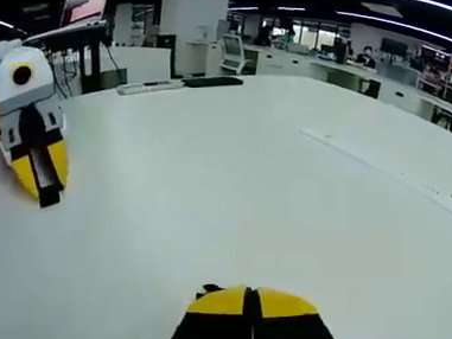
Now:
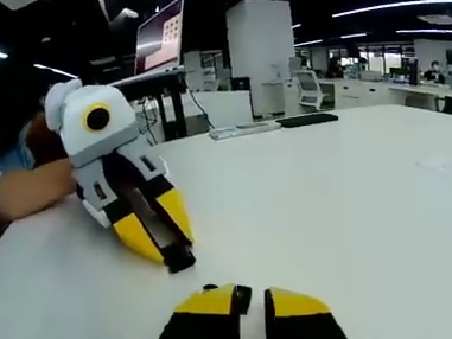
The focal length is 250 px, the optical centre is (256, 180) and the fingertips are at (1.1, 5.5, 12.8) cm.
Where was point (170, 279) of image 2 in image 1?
[41, 212]
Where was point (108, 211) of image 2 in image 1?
[12, 152]
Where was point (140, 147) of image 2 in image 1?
[52, 103]
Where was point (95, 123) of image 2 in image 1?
[19, 79]
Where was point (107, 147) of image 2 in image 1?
[26, 100]
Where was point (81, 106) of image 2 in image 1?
[11, 62]
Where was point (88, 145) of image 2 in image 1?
[12, 96]
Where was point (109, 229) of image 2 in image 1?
[11, 168]
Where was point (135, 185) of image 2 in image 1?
[37, 134]
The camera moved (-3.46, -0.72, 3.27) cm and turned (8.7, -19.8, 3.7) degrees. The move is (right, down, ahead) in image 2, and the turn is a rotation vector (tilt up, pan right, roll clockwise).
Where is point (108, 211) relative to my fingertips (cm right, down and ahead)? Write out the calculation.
Same point in image 1: (12, 152)
Lens distortion: too large to triangulate
Estimated depth ≈ 18.2 cm
Right of the camera ≈ -12.4 cm
Down from the camera ≈ 2.6 cm
Offset = (right, down, depth) − fingertips = (-12.4, 2.6, 18.2) − (1.1, 5.5, 12.8) = (-13.5, -2.9, 5.4) cm
Between the fingers? no
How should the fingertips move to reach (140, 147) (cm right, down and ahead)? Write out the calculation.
Same point in image 1: (52, 103)
Lens distortion: too large to triangulate
Estimated depth ≈ 22.8 cm
Right of the camera ≈ -11.5 cm
Down from the camera ≈ -3.3 cm
Offset = (right, down, depth) − fingertips = (-11.5, -3.3, 22.8) − (1.1, 5.5, 12.8) = (-12.6, -8.8, 10.0) cm
Between the fingers? no
